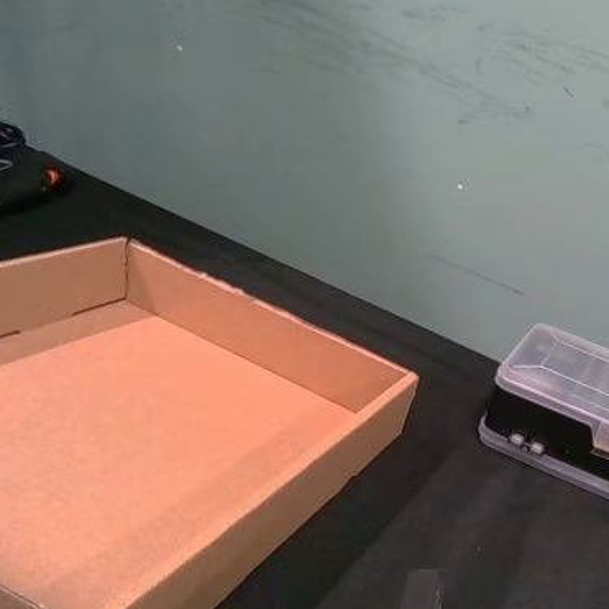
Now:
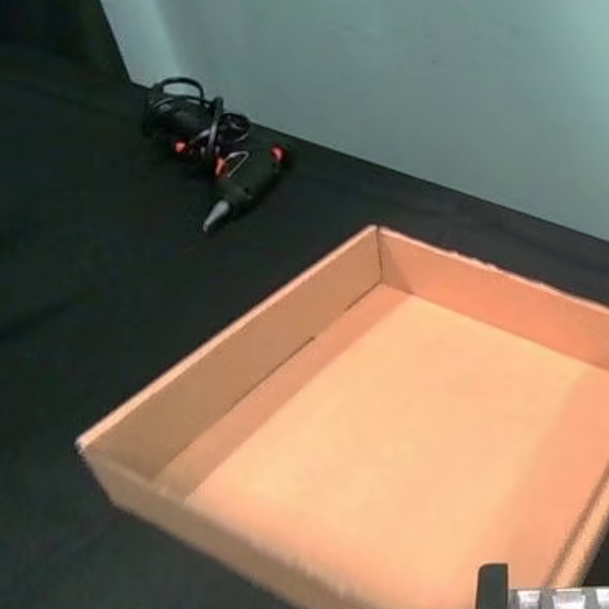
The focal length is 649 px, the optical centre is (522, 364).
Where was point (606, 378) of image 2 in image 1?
[338, 413]
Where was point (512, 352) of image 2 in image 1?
[247, 378]
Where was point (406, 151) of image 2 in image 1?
[227, 233]
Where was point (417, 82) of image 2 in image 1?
[248, 169]
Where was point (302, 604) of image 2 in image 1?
out of view
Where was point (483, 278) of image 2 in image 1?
[229, 301]
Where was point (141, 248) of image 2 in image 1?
out of view
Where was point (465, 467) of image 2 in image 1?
[147, 466]
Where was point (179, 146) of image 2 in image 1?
out of view
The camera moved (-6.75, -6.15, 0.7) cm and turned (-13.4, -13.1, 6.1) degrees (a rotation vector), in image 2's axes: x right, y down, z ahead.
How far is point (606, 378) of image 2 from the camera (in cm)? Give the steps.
Match in image 1: (338, 413)
Lens distortion: small
Corrected for the turn = (338, 413) rotated by (13.4, 13.1, -6.1) degrees = (489, 272)
Parallax in x = 489 - 606 = -117 px
Pixels from centre = 489 - 522 = -33 px
Depth = (focal length · move right - pixels from centre · move ahead) / parallax = (649 · (-6.75) - (-33) · 0.7) / (-117) = (-4380.75 - (-23.1)) / (-117) = -4357.65 / (-117) = 37.2 cm
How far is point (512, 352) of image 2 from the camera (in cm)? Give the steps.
Match in image 1: (247, 378)
Lens distortion: small
Corrected for the turn = (247, 378) rotated by (13.4, 13.1, -6.1) degrees = (401, 248)
Parallax in x = 401 - 512 = -111 px
Pixels from centre = 401 - 522 = -121 px
Depth = (focal length · move right - pixels from centre · move ahead) / parallax = (649 · (-6.75) - (-121) · 0.7) / (-111) = (-4380.75 - (-84.7)) / (-111) = -4296.05 / (-111) = 38.7 cm
